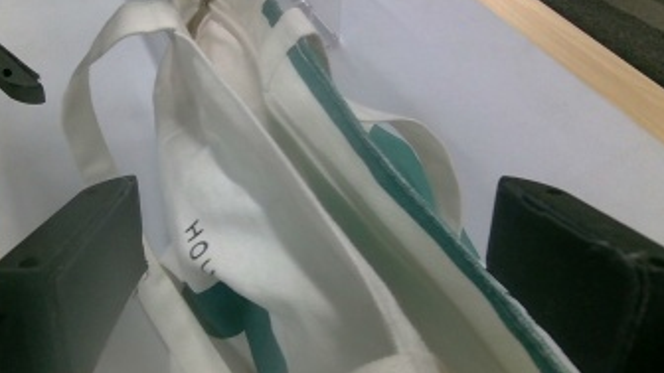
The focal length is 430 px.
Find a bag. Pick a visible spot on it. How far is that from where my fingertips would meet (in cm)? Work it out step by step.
Where the fingertips would meet: at (310, 194), depth ~ 11.2 cm
Bag: at (293, 283), depth ~ 13.8 cm
Ahead = object depth - fingertip depth = 13.8 - 11.2 = 2.6 cm
Right of the fingertips ~ -0.3 cm
Down from the fingertips ~ 3.0 cm
Total distance = sqrt(ahead**2 + right**2 + down**2) = sqrt(2.6**2 + (-0.3)**2 + 3.0**2) = 4.0 cm
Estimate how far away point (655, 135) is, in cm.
34.5
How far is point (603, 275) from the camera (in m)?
0.067
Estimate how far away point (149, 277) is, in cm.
27.9
